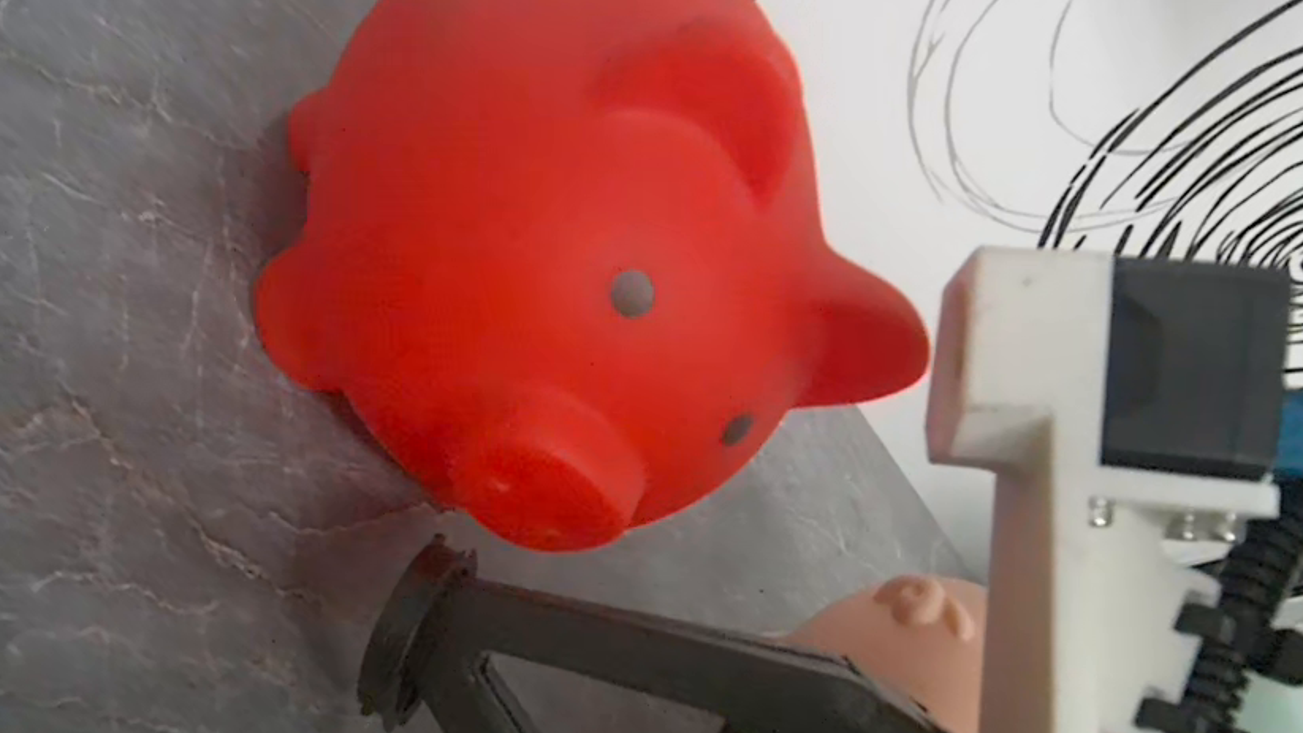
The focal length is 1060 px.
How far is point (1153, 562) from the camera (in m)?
0.164
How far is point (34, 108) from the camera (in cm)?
18.2
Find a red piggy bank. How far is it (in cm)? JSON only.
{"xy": [566, 292], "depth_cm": 16.9}
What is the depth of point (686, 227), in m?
0.170
